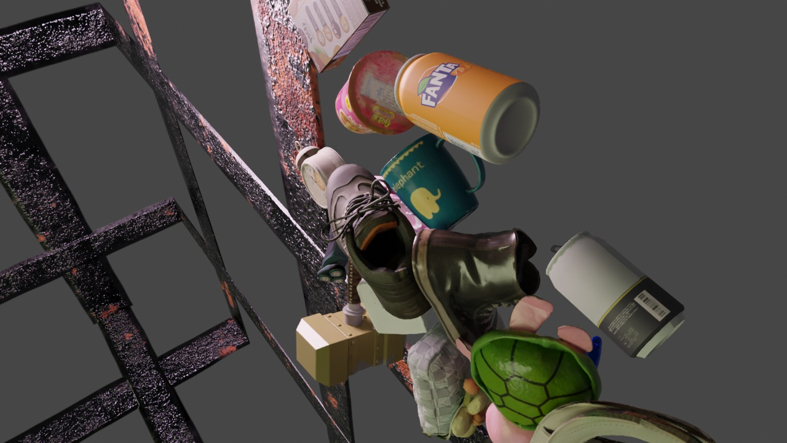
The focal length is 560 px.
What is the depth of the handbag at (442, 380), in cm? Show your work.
Endpoints: (430, 328), (451, 435)
Real span ≈ 16.7 cm
Apparent span = sqrt((451 - 430)^2 + (435 - 328)^2) = 109 px
Depth = focal length * real span / apparent span = 560 * 16.7 / 109 = 85.8 cm
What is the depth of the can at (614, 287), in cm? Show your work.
Endpoints: (553, 246), (661, 343)
Real span ≈ 13.4 cm
Apparent span = sqrt((661 - 553)^2 + (343 - 246)^2) = 145 px
Depth = focal length * real span / apparent span = 560 * 13.4 / 145 = 51.8 cm
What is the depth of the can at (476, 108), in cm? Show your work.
Endpoints: (394, 81), (534, 132)
Real span ≈ 14.8 cm
Apparent span = sqrt((534 - 394)^2 + (132 - 81)^2) = 149 px
Depth = focal length * real span / apparent span = 560 * 14.8 / 149 = 55.6 cm
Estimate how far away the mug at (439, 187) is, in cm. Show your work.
Endpoints: (409, 144), (471, 213)
Real span ≈ 11.0 cm
Apparent span = sqrt((471 - 409)^2 + (213 - 144)^2) = 93 px
Depth = focal length * real span / apparent span = 560 * 11.0 / 93 = 66.2 cm
